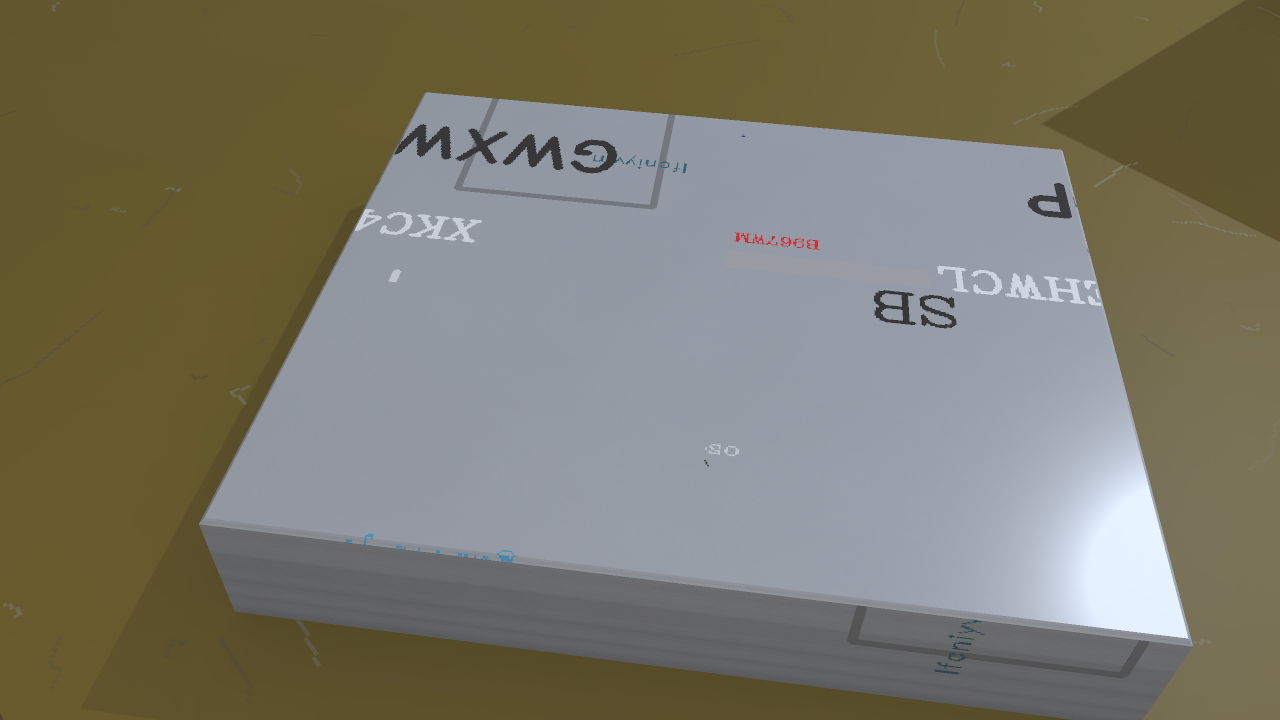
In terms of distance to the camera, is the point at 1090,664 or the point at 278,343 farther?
the point at 278,343

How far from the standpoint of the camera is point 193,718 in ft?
0.595

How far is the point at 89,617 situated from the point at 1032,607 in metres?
0.159

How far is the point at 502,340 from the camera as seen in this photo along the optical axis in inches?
8.24

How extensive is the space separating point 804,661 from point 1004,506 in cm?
4.2

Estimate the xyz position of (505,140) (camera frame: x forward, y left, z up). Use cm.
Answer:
(25.9, 3.2, 5.1)

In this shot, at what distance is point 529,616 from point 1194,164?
0.233 metres

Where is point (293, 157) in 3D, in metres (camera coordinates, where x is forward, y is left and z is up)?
(0.298, 0.094, 0.055)

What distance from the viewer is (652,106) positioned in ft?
1.055

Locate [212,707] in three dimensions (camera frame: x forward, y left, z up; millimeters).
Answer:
(183, 71, -58)

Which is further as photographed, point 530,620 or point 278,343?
point 278,343

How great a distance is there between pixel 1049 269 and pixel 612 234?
9.1 cm

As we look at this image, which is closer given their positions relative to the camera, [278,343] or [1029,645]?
[1029,645]

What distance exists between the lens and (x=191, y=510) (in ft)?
0.695

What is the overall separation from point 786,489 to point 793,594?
20mm

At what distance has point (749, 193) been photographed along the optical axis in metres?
0.246

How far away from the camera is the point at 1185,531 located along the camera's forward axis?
0.702 feet

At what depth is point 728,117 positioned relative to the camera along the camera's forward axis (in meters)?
0.318

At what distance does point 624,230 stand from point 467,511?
0.262 feet

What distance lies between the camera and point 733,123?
0.266 meters

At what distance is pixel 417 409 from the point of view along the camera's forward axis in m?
0.196
